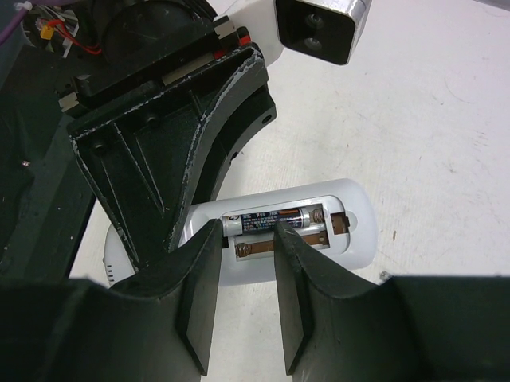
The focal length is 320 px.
For the fingers to line up with the battery seen at (260,222), the hand should shift 0.007 meters right.
